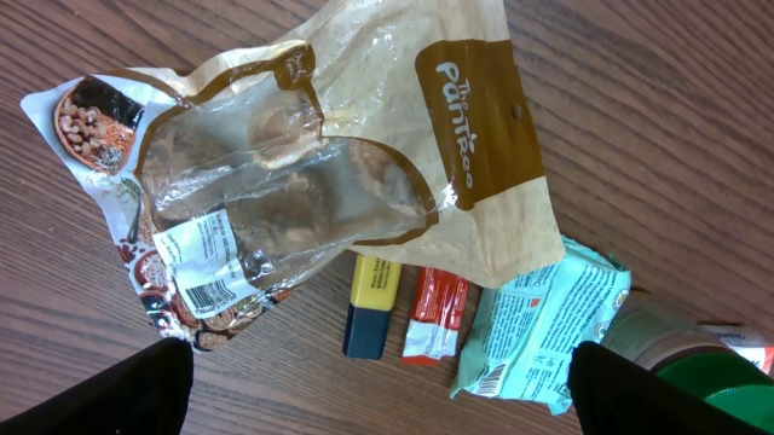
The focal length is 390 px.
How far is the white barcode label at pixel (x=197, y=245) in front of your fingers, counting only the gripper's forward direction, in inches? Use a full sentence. In the pointing direction, the distance still to close between the jaws and the white barcode label at pixel (x=197, y=245) is 3.4 in.
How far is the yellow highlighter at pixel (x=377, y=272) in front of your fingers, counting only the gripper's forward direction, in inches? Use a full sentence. In the pointing direction, the distance still to close between the jaws and the yellow highlighter at pixel (x=377, y=272) is 4.3 in.
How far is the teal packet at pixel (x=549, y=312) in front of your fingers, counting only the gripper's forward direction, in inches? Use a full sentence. In the pointing direction, the distance still to close between the jaws and the teal packet at pixel (x=549, y=312) is 4.0 in.
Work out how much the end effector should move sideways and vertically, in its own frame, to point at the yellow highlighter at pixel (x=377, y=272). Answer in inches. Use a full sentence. The alignment correction needed for the yellow highlighter at pixel (x=377, y=272) in gripper coordinates is 0.1 in to the left and 1.8 in down.
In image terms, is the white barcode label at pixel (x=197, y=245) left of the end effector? yes
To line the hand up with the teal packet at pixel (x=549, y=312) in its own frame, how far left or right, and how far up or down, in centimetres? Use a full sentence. Aligning the claw with the teal packet at pixel (x=549, y=312) in the end effector's frame takes 9.0 cm to the right and 6.5 cm down.
